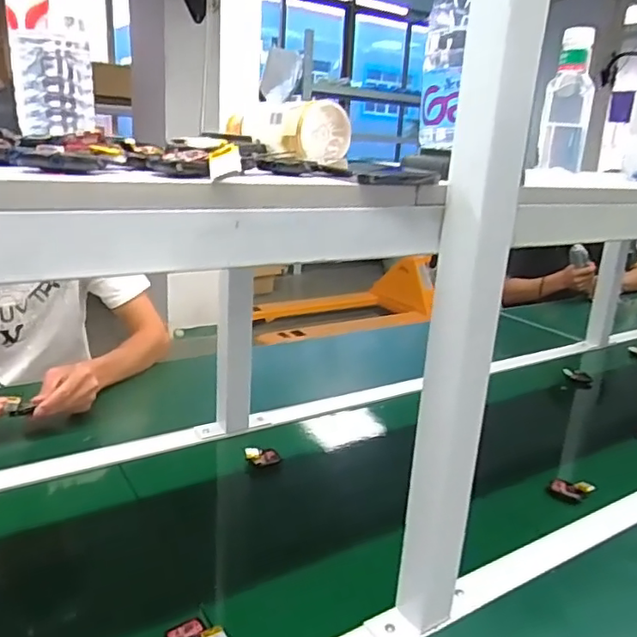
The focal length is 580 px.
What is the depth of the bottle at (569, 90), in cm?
87.6
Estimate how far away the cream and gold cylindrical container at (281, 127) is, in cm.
66.0
